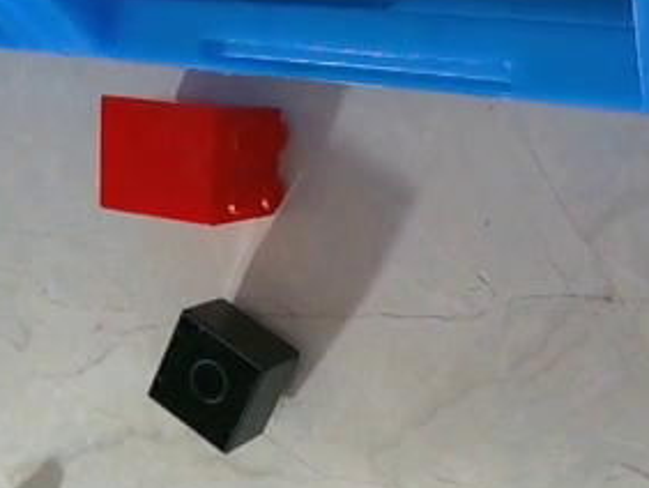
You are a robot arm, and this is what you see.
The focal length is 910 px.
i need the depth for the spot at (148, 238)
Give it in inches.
Estimated at 11.8 inches.
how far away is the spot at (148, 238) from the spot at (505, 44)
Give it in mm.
Approximately 158 millimeters.
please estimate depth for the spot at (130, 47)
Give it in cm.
Roughly 22.0 centimeters.
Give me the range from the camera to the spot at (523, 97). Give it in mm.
I'd say 177 millimeters.
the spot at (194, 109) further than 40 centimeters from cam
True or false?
False
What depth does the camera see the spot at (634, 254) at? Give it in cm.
The spot at (634, 254) sits about 22.2 centimeters away.
